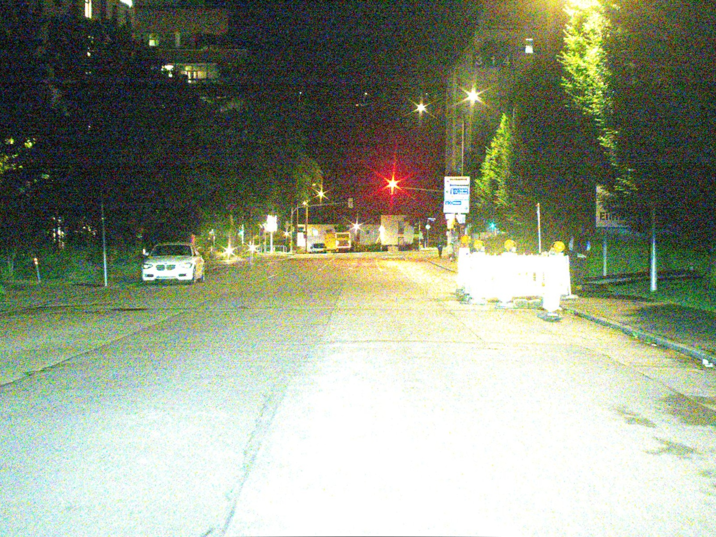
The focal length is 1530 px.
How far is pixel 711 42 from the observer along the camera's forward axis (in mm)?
23820

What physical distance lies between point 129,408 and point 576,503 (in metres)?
5.22

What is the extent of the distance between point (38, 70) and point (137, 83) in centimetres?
1206

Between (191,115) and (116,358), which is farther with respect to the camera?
(191,115)

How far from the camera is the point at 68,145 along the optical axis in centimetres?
5704

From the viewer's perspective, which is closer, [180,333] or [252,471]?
[252,471]

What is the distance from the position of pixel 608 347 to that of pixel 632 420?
26.9ft

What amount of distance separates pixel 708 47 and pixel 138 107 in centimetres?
3463

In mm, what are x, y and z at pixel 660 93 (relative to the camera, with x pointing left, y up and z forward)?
(-5788, 3336, 29381)

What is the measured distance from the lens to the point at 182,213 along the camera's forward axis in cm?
7826

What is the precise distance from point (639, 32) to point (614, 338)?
8263mm

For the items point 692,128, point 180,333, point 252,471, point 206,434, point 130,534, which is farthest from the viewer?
point 692,128

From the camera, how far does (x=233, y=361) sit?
1794 cm

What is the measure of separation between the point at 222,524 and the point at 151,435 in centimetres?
352

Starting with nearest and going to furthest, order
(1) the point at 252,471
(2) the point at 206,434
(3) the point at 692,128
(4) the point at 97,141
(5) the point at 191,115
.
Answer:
(1) the point at 252,471 < (2) the point at 206,434 < (3) the point at 692,128 < (4) the point at 97,141 < (5) the point at 191,115

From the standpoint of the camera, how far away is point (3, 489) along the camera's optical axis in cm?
897

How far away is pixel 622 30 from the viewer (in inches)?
1292

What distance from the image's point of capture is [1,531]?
7746 mm

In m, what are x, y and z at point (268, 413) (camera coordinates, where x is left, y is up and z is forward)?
(0.75, -1.21, 12.87)

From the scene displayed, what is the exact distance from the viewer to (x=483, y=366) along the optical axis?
1776 cm

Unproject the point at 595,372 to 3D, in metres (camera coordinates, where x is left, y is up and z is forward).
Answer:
(-2.65, -1.16, 17.13)

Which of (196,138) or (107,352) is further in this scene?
(196,138)

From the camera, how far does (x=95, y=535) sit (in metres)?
7.62
